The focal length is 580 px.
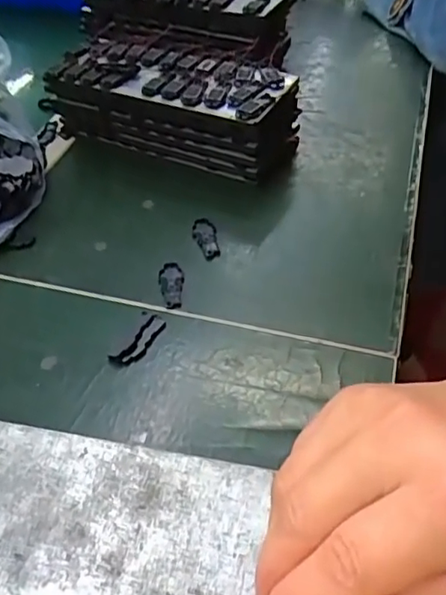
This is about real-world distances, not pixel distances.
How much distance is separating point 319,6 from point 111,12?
284 mm

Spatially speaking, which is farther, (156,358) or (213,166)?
(213,166)

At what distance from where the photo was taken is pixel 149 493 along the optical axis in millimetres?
253

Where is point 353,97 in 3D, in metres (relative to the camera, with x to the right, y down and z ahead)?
(0.125, -0.191, 0.554)

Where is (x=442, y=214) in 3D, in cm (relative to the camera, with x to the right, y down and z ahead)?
(30.6, -11.6, 81.3)

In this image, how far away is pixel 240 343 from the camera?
0.339 meters

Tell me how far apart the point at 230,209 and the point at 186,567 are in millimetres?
269

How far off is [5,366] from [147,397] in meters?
0.092

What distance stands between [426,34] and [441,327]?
71.0 centimetres

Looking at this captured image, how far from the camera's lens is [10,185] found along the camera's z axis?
0.442 m

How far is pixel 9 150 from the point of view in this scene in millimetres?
463

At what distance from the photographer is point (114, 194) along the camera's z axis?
0.463 meters

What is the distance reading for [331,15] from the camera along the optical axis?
2.316 feet

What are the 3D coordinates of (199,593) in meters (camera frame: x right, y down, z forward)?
(-0.009, 0.115, 0.225)

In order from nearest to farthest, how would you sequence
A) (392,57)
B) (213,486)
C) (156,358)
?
1. (213,486)
2. (156,358)
3. (392,57)

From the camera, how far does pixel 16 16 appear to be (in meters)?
0.792

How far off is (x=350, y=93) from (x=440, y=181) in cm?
26.3

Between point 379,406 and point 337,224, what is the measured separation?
31.5cm

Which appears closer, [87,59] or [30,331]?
[30,331]

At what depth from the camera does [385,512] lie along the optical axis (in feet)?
0.549

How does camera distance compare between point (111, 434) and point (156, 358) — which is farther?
point (156, 358)

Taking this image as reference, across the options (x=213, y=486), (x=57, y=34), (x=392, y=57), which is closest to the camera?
(x=213, y=486)

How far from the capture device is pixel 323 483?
0.182 m
